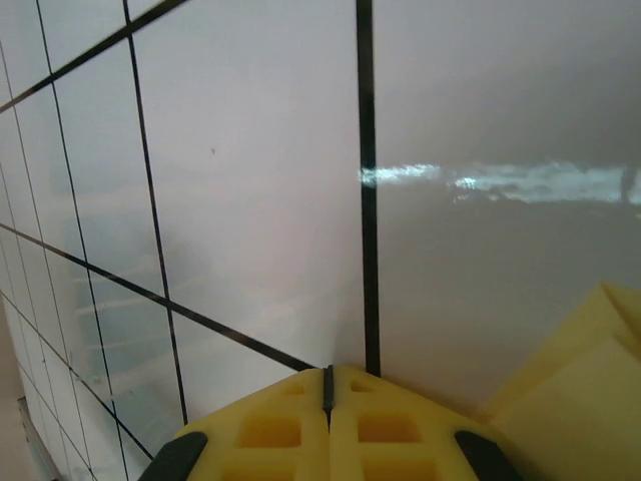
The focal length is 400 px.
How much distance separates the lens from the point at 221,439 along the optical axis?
0.204ft

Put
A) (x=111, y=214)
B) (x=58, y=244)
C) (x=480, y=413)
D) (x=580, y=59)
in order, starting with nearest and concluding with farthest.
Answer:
(x=580, y=59), (x=480, y=413), (x=111, y=214), (x=58, y=244)

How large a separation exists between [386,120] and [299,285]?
46 millimetres

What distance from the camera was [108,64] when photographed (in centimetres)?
15.1

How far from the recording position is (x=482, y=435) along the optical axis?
6.5cm

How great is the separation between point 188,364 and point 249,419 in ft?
0.32

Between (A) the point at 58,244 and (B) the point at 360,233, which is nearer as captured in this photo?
(B) the point at 360,233

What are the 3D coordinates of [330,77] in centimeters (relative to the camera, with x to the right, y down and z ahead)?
(0.2, -3.4, 8.0)

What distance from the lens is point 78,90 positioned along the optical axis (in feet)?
0.59

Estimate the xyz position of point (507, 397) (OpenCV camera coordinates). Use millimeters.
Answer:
(32, 26, 67)

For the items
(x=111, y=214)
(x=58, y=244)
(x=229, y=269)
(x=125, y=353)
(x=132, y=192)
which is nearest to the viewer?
(x=229, y=269)

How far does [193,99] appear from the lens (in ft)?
0.38

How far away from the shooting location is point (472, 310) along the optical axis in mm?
69

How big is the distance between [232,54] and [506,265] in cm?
8.2

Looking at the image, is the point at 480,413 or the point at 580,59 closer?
the point at 580,59

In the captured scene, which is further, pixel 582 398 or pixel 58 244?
pixel 58 244

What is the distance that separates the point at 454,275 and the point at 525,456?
31 mm

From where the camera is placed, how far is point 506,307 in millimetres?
65

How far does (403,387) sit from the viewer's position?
8.3 centimetres

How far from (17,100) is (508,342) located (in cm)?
32.3

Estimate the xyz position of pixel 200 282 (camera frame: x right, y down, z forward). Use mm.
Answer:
(-41, 13, 135)

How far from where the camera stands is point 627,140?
1.97 inches

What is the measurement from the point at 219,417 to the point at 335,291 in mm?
37
